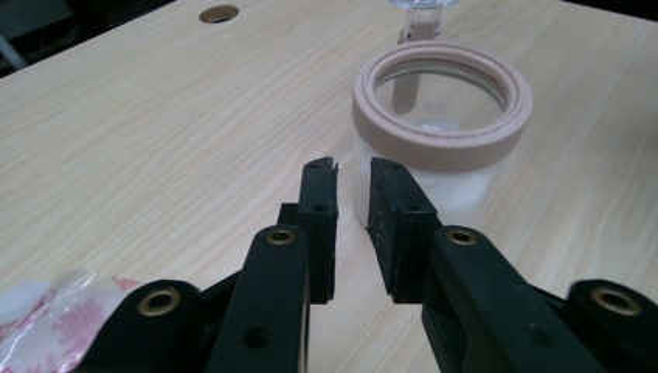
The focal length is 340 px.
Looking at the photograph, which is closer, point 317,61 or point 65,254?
point 65,254

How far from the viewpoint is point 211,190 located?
244 millimetres

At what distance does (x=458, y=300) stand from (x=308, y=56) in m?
0.326

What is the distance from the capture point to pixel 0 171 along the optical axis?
0.268 m

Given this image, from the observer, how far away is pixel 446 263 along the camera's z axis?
0.069 meters

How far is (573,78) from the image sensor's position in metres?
0.300

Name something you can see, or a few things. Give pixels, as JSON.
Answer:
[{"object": "pale pink seal ring", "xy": [443, 146]}]

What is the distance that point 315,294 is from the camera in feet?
0.289

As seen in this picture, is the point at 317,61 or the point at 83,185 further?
the point at 317,61

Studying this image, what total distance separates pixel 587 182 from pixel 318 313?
20.2cm

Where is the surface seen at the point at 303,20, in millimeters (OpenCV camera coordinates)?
(-30, -194, 393)

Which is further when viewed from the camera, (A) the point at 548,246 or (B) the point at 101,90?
(B) the point at 101,90

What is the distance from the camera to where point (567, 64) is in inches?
12.36

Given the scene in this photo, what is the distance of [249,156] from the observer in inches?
10.36

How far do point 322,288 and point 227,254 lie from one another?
0.140 m

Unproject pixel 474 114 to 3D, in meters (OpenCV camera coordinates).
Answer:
(0.077, -0.038, 0.177)

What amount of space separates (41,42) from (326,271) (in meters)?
1.832

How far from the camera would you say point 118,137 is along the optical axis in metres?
0.286
